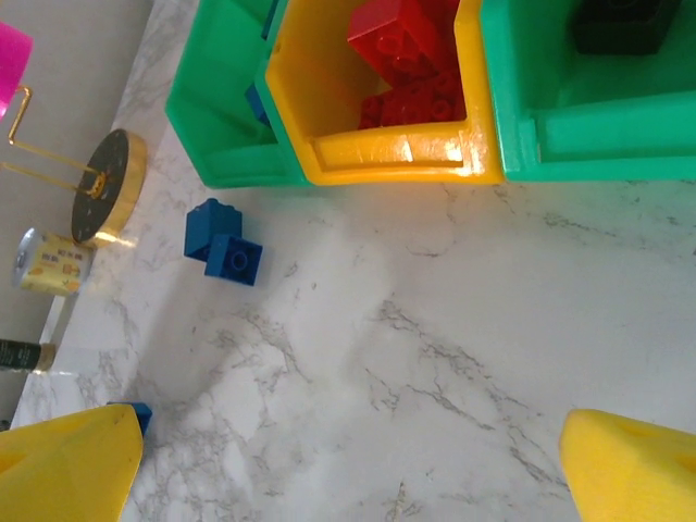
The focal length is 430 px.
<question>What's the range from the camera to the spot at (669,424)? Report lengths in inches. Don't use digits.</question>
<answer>six inches</answer>
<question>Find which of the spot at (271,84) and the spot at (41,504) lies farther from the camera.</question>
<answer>the spot at (271,84)</answer>
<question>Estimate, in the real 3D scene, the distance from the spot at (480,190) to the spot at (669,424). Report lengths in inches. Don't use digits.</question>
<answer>five inches</answer>
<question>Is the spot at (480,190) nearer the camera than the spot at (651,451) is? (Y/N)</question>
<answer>N</answer>
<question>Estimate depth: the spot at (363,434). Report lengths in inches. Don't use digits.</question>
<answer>nine inches</answer>
